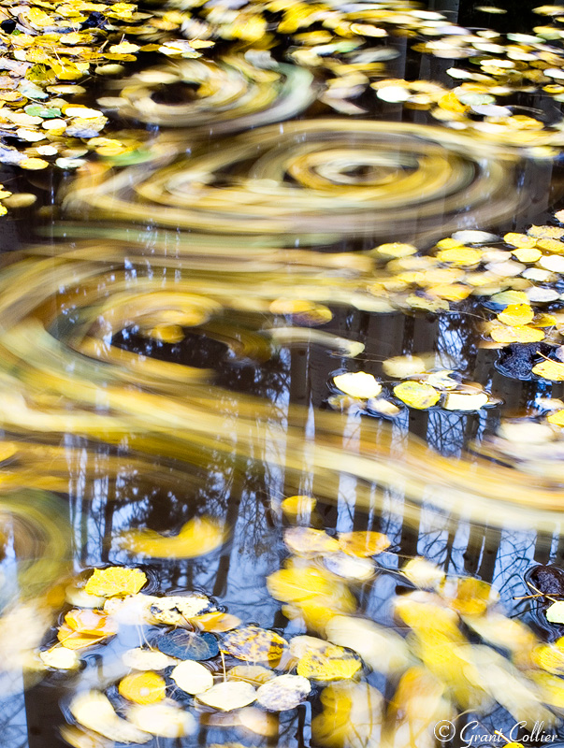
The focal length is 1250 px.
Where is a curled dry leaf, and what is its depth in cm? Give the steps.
Pixel: (187, 645)
Edges: (154, 641), (218, 648)
Span in the image = √((218 − 154)² + (648 − 641)²) = 64 px
Real span ≈ 4.6 cm
Distance = focal length × real span / span in the image = 1250 × 4.6 / 64 = 89.8 cm
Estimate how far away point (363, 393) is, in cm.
111.7
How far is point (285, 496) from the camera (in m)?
1.020
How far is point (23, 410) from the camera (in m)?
1.089
